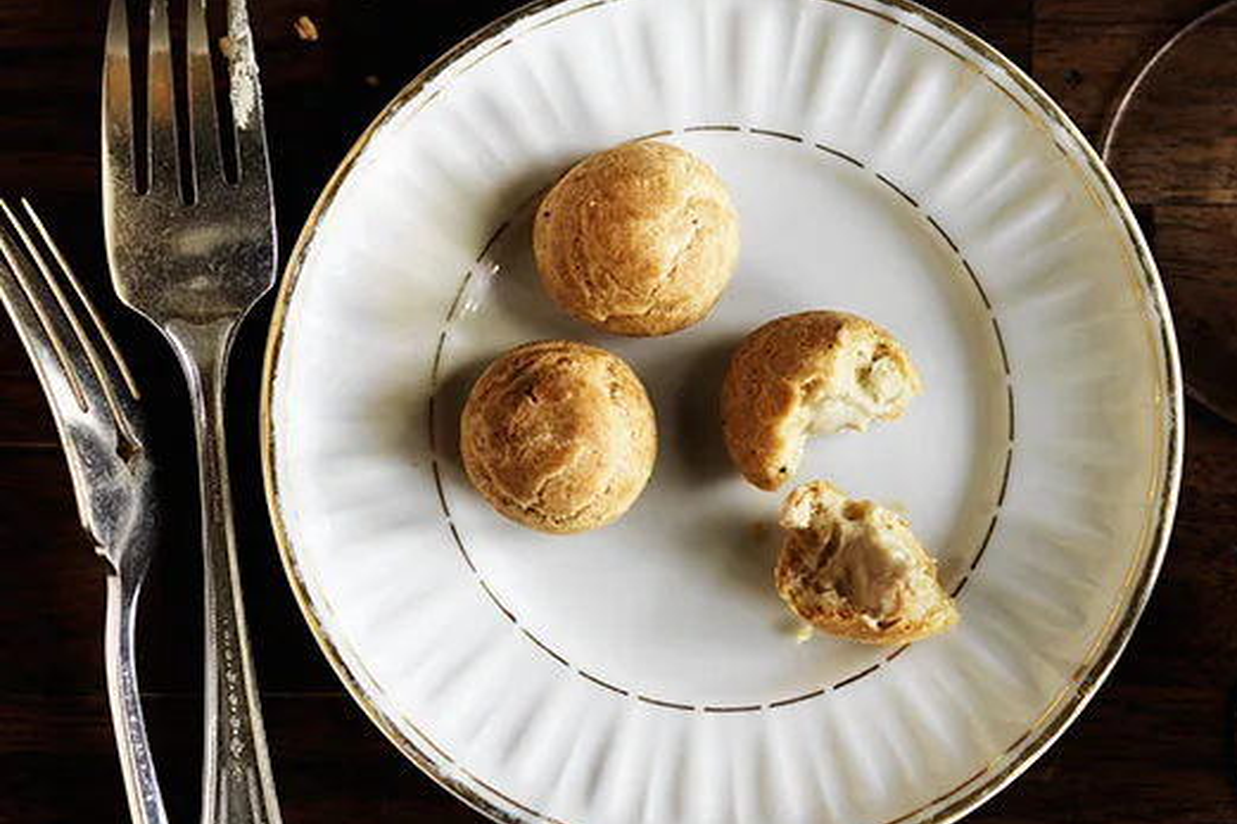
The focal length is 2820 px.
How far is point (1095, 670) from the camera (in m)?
0.60
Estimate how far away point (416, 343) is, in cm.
60.9
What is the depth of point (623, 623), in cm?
61.5
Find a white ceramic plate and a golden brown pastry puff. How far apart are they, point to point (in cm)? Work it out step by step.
White ceramic plate: at (677, 587), depth ≈ 61.5 cm
Golden brown pastry puff: at (637, 238), depth ≈ 58.0 cm
Offset in the image plane ≈ 7.9 cm
Depth offset = 61.5 − 58.0 = 3.5 cm
Distance = √(offset in the image plane² + depth offset²) = √(7.9² + 3.5²) = 8.6 cm
